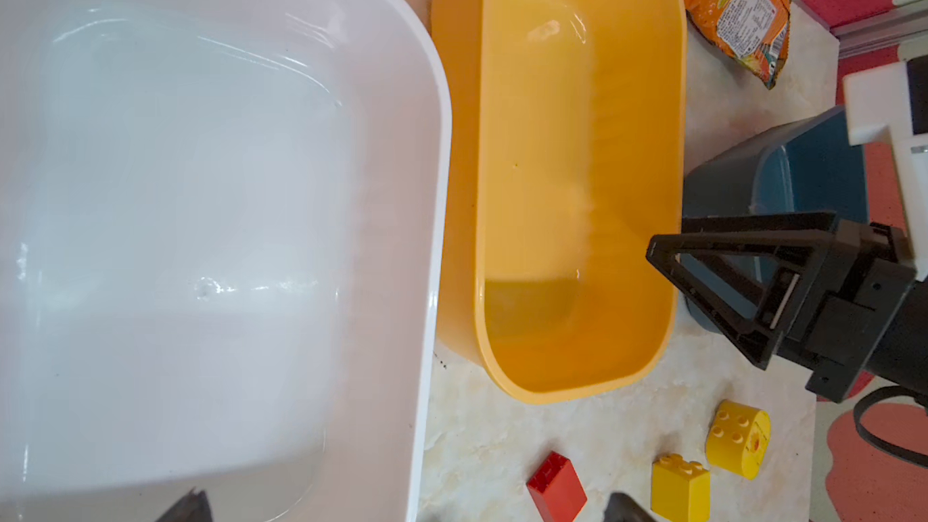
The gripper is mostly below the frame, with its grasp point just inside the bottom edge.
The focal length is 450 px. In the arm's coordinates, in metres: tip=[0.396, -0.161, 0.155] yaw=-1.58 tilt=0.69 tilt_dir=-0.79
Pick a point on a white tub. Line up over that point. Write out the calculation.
White tub: pixel (160, 242)
Where the gripper would land: (251, 371)
Gap right in the picture ≈ -0.038 m
Gap up in the picture ≈ 0.057 m
Picture right, in the arm's axes = (cos(yaw), sin(yaw)) = (cos(-1.58), sin(-1.58)) = (-0.009, -1.000)
Picture up, in the arm's axes = (-sin(yaw), cos(yaw)) = (1.000, -0.009)
Move = gap right * picture right + gap up * picture up = -0.038 * (-0.009, -1.000) + 0.057 * (1.000, -0.009) = (0.057, 0.037) m
Target = tip + move = (0.396, -0.161) + (0.057, 0.037) = (0.453, -0.124) m
Length of the move = sqrt(0.057^2 + 0.037^2) = 0.068 m
Already lined up (within 0.02 m)? 0.068 >= 0.02, so no
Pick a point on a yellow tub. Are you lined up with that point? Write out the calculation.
Yellow tub: pixel (557, 14)
Where the gripper would land: (251, 371)
Gap right in the picture ≈ 0.199 m
Gap up in the picture ≈ 0.204 m
Picture right, in the arm's axes = (cos(yaw), sin(yaw)) = (cos(-1.58), sin(-1.58)) = (-0.009, -1.000)
Picture up, in the arm's axes = (-sin(yaw), cos(yaw)) = (1.000, -0.009)
Move = gap right * picture right + gap up * picture up = 0.199 * (-0.009, -1.000) + 0.204 * (1.000, -0.009) = (0.202, -0.201) m
Target = tip + move = (0.396, -0.161) + (0.202, -0.201) = (0.598, -0.362) m
Length of the move = sqrt(0.202^2 + (-0.201)^2) = 0.285 m
Lined up (within 0.02 m)? 0.285 >= 0.02, so no
